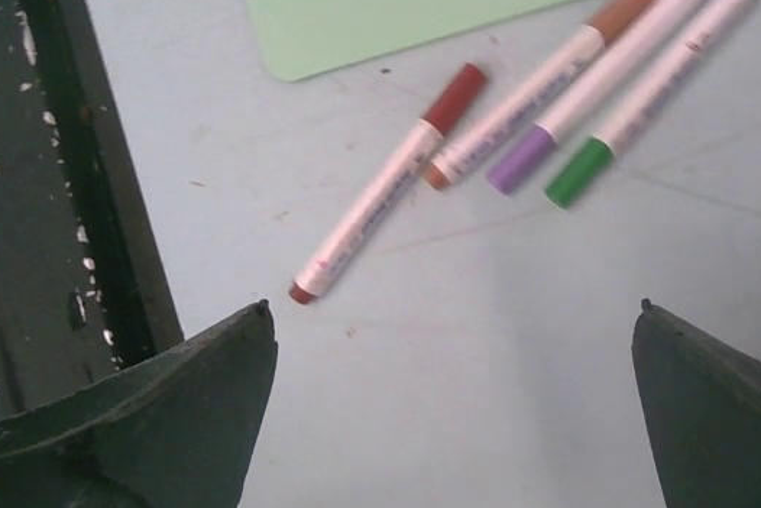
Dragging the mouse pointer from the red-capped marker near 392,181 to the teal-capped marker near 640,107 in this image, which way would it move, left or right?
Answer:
Right
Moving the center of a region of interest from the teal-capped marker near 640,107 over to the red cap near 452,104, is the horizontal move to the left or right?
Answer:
Left
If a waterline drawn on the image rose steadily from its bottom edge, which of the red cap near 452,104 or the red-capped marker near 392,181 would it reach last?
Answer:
The red cap
